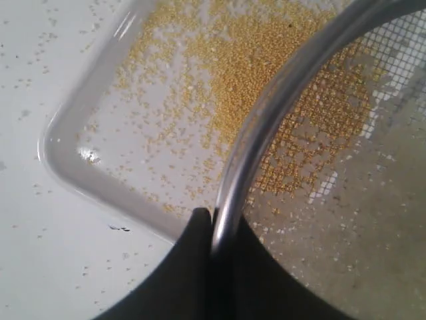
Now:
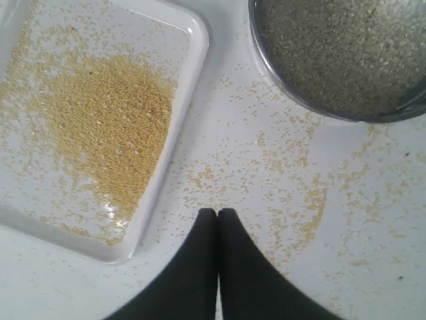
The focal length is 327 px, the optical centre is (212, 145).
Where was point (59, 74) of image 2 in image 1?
[248, 14]
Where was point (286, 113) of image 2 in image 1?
out of view
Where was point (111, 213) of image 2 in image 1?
hidden
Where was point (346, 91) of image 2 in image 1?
out of view
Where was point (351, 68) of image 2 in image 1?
out of view
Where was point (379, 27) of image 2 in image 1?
out of view
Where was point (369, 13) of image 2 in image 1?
out of view
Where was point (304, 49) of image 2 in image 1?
out of view
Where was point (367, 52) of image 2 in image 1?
out of view
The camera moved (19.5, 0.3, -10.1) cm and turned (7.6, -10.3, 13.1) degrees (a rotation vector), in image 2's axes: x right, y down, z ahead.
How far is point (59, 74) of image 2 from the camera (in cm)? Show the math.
Same point in image 1: (248, 14)
Lens distortion: small
Without the rotation = (248, 14) rotated by (-7.6, 10.3, -13.1) degrees = (280, 48)
Shift in x = 280 - 59 = 221 px
Pixels from centre = 280 - 212 = 68 px
Depth = (focal length × move right - pixels from centre × move ahead) / shift = (327 × 19.5 - 68 × (-10.1)) / 221 = (6376.5 - (-686.8)) / 221 = 7063.3 / 221 = 32.0 cm
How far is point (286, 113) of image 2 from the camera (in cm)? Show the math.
Same point in image 1: out of view, so can't triangulate
Estimated depth ≈ 32.3 cm
